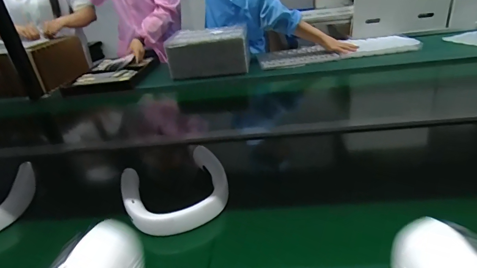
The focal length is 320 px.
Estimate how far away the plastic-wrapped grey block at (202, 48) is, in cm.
140.4
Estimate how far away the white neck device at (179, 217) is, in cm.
61.9
